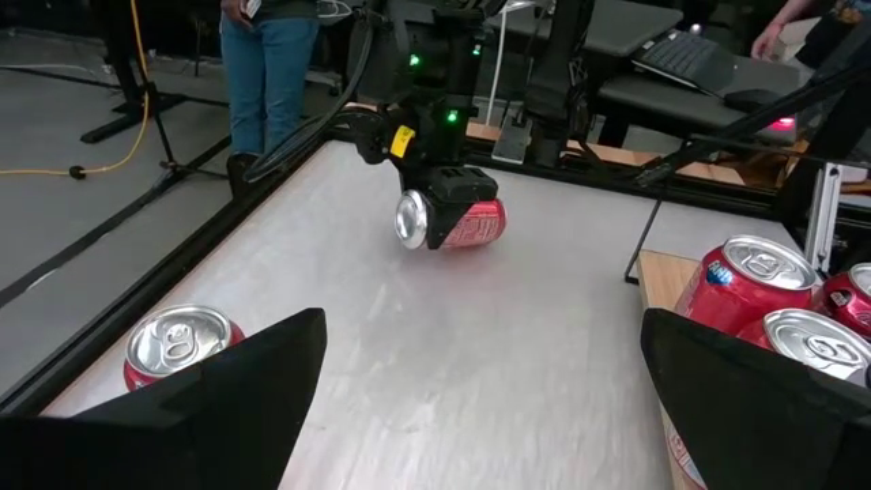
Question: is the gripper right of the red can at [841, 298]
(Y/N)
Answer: N

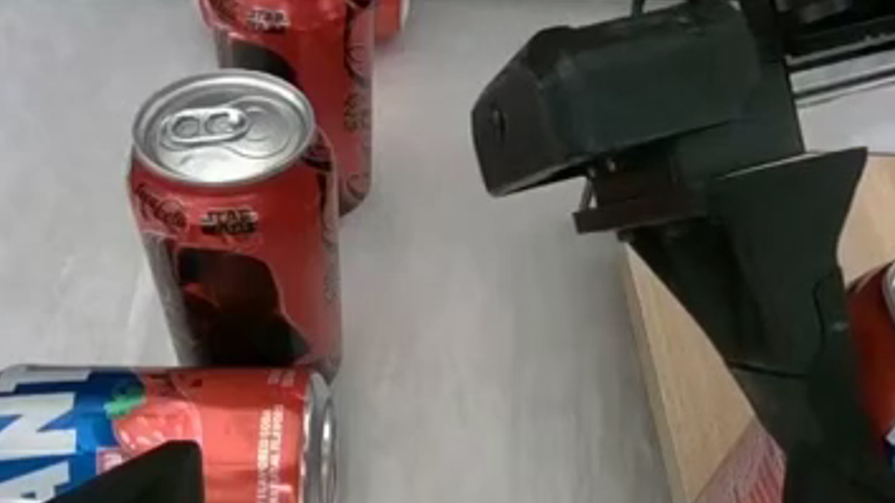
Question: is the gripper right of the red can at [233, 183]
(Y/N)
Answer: Y

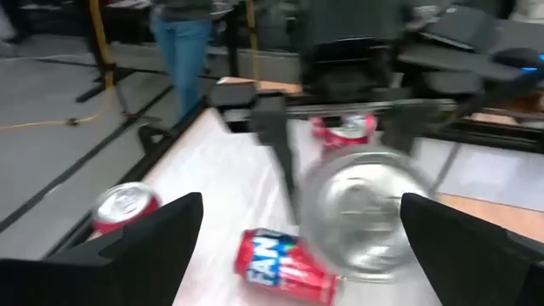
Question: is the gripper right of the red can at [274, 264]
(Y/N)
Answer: Y

